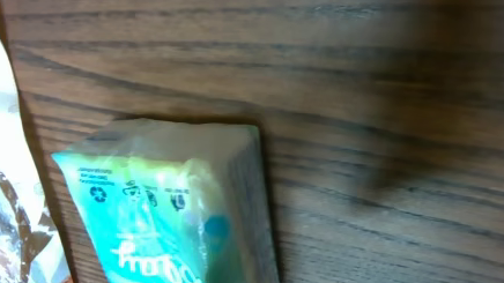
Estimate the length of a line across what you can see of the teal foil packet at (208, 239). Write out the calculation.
True size ≈ 5.1 cm
Edge pixels: (97, 255), (269, 231)
Size in pixels = √((269 - 97)² + (255 - 231)²) = 174 px
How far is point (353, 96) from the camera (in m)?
0.093
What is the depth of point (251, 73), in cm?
9.8
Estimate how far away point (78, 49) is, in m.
0.110
